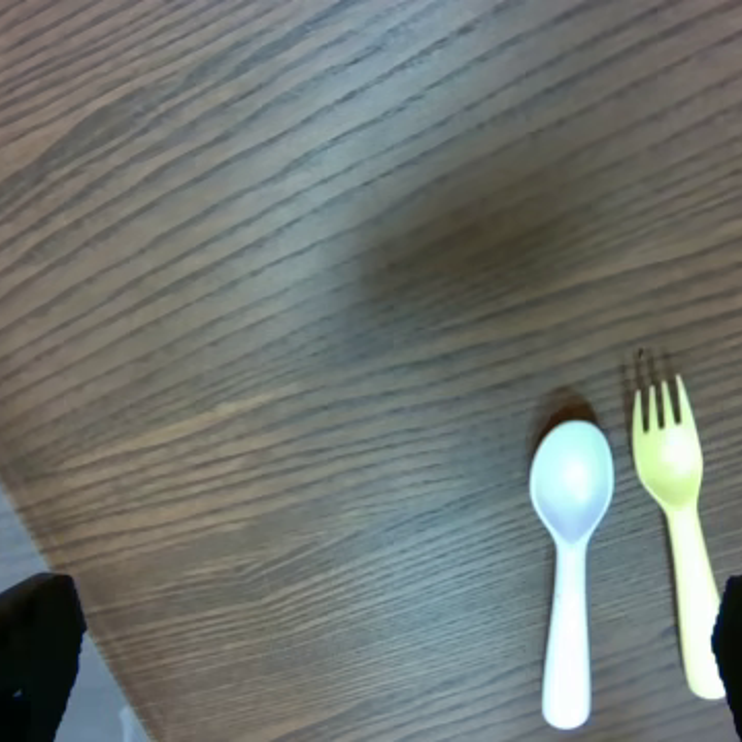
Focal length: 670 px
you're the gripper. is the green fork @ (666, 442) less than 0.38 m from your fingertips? yep
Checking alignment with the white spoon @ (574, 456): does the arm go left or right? Looks like right.
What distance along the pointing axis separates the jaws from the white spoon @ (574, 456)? Roughly 0.149 m.
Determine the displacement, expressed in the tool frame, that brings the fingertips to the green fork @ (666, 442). In the end effector's frame, the offset from the fingertips to the green fork @ (666, 442) is 0.107 m to the right, 0.062 m down and 0.151 m forward.
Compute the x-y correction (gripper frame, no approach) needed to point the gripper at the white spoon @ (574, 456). The gripper should go 0.071 m to the right and 0.067 m down.
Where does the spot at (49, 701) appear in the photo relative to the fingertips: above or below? The spot at (49, 701) appears below the fingertips in the photo.
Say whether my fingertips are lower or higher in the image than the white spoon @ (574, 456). The fingertips are lower in the image.
